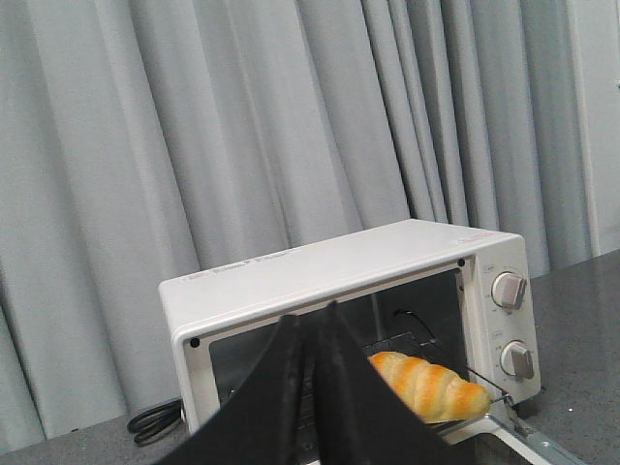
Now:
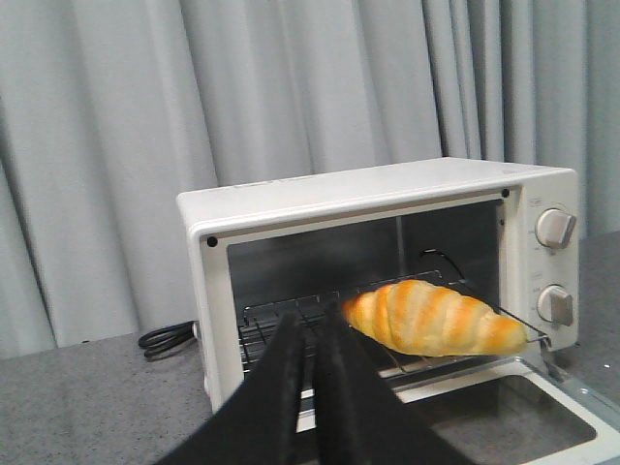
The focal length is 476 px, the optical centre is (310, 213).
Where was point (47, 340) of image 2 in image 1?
[37, 433]
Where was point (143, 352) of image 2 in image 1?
[133, 437]
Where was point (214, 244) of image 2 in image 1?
[197, 345]
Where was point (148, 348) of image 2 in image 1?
[138, 432]
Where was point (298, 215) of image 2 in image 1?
[273, 308]
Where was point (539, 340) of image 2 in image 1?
[502, 399]
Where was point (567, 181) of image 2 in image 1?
[514, 247]
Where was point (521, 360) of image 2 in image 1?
[490, 417]
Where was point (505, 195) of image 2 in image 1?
[461, 264]
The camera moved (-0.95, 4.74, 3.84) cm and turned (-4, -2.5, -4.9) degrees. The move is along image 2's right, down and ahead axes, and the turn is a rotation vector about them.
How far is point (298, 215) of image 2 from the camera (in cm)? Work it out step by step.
In image 1: (273, 308)
Lens distortion: small
With the camera's turn undone = (273, 308) rotated by (4, 2.5, 4.9) degrees = (288, 271)
Disparity in y = 271 − 215 = 56 px
Pixels from centre = 271 − 213 = 58 px
Depth = (focal length × move down − pixels from centre × move ahead) / disparity = (476 × 4.74 − 58 × 3.84) / 56 = (2256.24 − 222.72) / 56 = 2033.52 / 56 = 36.3 cm
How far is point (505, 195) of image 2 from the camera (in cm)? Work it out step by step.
In image 1: (461, 264)
Lens distortion: small
With the camera's turn undone = (461, 264) rotated by (4, 2.5, 4.9) degrees = (480, 245)
Disparity in y = 245 − 195 = 50 px
Pixels from centre = 245 − 213 = 32 px
Depth = (focal length × move down − pixels from centre × move ahead) / disparity = (476 × 4.74 − 32 × 3.84) / 50 = (2256.24 − 122.88) / 50 = 2133.36 / 50 = 42.7 cm
